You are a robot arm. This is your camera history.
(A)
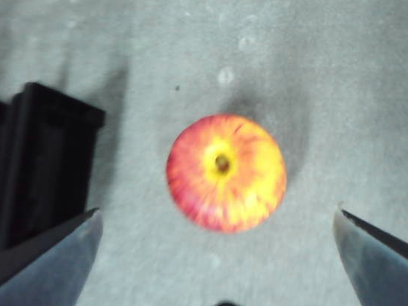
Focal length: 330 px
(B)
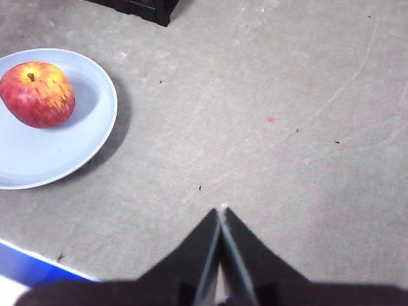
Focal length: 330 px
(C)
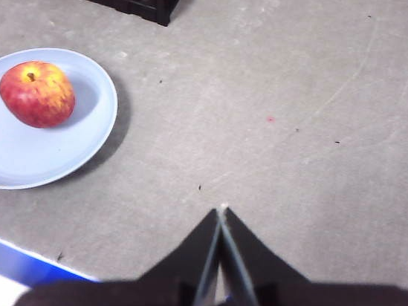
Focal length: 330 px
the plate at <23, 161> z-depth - 39.8 centimetres
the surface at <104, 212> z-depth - 37.9 centimetres
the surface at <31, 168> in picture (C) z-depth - 39.3 centimetres
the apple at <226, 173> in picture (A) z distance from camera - 17.7 centimetres
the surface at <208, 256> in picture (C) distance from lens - 9.1 centimetres
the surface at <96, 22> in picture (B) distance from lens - 50.5 centimetres
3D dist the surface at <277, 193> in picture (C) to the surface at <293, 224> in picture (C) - 4.0 centimetres
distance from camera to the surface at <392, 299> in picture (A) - 9.5 centimetres
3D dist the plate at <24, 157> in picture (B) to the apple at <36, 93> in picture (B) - 8.1 centimetres
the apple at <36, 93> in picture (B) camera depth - 36.9 centimetres
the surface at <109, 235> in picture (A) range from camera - 26.5 centimetres
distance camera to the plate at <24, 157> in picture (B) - 40.1 centimetres
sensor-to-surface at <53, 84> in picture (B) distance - 38.0 centimetres
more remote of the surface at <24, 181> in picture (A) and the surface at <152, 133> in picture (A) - the surface at <152, 133> in picture (A)
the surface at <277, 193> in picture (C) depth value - 38.9 centimetres
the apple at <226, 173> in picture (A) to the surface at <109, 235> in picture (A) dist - 13.3 centimetres
